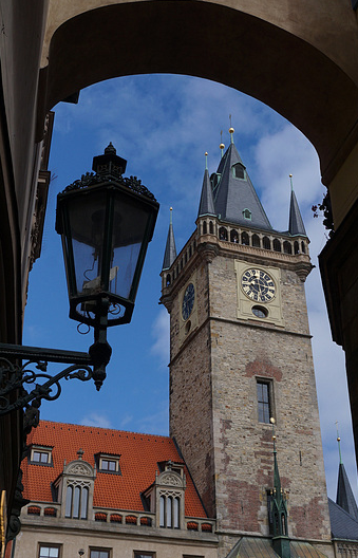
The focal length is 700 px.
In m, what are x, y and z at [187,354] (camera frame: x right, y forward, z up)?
(0.43, 35.90, -3.86)

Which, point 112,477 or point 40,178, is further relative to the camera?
point 112,477

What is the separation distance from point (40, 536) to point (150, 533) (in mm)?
4305

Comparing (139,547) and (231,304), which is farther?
(231,304)

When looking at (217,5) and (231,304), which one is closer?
(217,5)

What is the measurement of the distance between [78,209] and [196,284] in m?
33.0

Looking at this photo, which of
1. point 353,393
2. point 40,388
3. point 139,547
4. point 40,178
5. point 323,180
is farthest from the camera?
point 139,547

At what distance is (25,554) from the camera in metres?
25.8

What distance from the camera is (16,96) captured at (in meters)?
4.28

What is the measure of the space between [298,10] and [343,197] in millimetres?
1922

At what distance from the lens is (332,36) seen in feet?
22.2

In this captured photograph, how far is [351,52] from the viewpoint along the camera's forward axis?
667 cm

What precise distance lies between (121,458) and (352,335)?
27846 millimetres

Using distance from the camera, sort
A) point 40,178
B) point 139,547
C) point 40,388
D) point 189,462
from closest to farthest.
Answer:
1. point 40,388
2. point 40,178
3. point 139,547
4. point 189,462

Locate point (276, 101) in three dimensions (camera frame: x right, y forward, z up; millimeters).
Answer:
(1043, 7444, 1898)

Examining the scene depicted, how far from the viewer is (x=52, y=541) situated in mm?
26484

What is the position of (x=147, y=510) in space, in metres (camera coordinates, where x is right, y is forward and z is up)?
(-1.31, 29.28, -9.59)

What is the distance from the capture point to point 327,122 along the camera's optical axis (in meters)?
6.98

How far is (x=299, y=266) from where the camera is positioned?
122ft

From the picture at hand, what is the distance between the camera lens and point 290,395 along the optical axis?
3331 cm

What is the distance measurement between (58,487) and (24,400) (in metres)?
27.0

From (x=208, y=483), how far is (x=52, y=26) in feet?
87.7

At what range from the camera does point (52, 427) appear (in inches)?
1303
